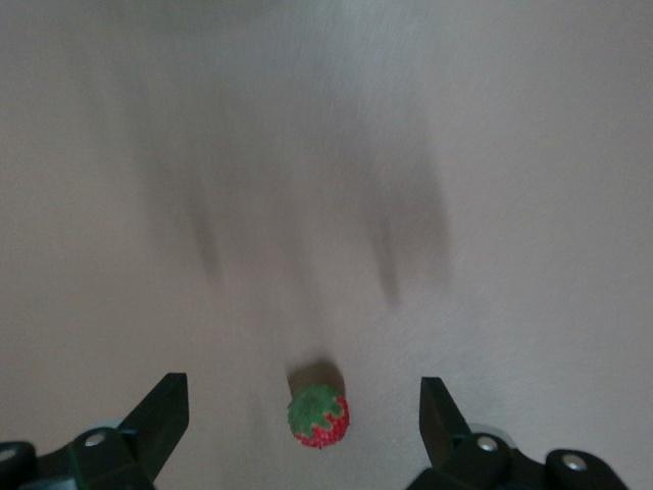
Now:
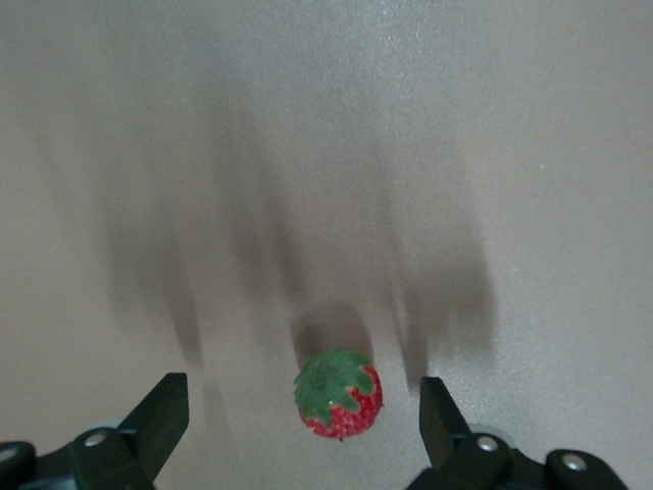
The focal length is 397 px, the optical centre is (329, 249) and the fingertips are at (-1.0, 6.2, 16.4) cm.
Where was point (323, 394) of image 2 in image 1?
[308, 417]
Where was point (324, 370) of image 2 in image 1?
[309, 399]
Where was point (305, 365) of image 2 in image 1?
[295, 395]
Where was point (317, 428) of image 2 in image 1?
[303, 440]
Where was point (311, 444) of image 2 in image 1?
[300, 450]
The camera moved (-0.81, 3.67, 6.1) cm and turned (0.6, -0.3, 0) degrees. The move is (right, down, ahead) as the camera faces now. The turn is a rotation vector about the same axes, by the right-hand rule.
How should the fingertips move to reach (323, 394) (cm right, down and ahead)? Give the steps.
Match in image 1: (308, 417)
Lens distortion: small
With the camera's turn undone = (308, 417) rotated by (-0.6, 0.3, 0) degrees = (310, 422)
Disparity in y = 422 - 394 = 28 px
Pixels from centre = 422 - 249 = 173 px
Depth = (focal length * move down - pixels from centre * move ahead) / disparity = (397 * 3.67 - 173 * 6.1) / 28 = (1456.99 - 1055.3) / 28 = 401.69 / 28 = 14.3 cm
Right of the camera = (x - centre x) * depth / focal length = (323 - 329) * 14.3 / 397 = -0.2 cm
Down from the camera = (y - centre y) * depth / focal length = (394 - 249) * 14.3 / 397 = 5.2 cm
From the fingertips = (right, down, depth) - fingertips = (-0.2, 5.2, 14.3) - (-1.0, 6.2, 16.4) = (0.8, -1.0, -2.1) cm
Between the fingers? maybe
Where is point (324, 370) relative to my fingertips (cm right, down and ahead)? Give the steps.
Match in image 1: (309, 399)
Lens distortion: small
With the camera's turn undone = (309, 399) rotated by (-0.6, 0.3, 0) degrees = (311, 404)
Disparity in y = 404 - 370 = 34 px
Pixels from centre = 404 - 249 = 155 px
Depth = (focal length * move down - pixels from centre * move ahead) / disparity = (397 * 3.67 - 155 * 6.1) / 34 = (1456.99 - 945.5) / 34 = 511.49 / 34 = 15.0 cm
Right of the camera = (x - centre x) * depth / focal length = (324 - 329) * 15.0 / 397 = -0.2 cm
Down from the camera = (y - centre y) * depth / focal length = (370 - 249) * 15.0 / 397 = 4.6 cm
From the fingertips = (right, down, depth) - fingertips = (-0.2, 4.6, 15.0) - (-1.0, 6.2, 16.4) = (0.8, -1.6, -1.4) cm
Between the fingers? maybe
